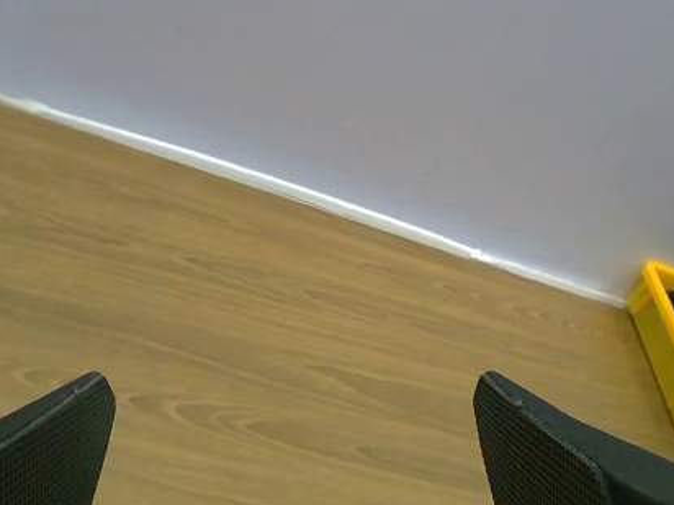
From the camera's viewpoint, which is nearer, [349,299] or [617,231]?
[349,299]

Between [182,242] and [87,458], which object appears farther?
[182,242]

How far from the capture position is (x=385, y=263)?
0.713m

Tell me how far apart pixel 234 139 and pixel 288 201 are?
92mm

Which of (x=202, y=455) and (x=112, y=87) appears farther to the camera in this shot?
(x=112, y=87)

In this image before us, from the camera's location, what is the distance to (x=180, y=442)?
46.1 cm

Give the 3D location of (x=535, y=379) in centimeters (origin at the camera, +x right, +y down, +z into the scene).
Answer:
(20.8, 13.4, 66.7)

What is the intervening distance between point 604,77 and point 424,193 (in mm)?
222

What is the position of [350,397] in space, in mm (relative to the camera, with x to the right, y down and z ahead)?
(12, 128, 554)

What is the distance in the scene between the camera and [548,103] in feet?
2.276

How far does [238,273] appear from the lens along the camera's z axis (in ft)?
2.016

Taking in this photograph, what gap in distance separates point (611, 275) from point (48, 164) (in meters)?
0.684

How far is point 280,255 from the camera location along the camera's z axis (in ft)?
2.156

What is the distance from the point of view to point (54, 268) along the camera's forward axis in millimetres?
534

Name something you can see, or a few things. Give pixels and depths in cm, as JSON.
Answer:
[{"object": "tray", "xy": [665, 350], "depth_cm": 73.9}]

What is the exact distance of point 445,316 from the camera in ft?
2.249

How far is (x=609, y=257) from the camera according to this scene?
821 millimetres

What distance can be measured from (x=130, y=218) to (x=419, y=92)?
324mm
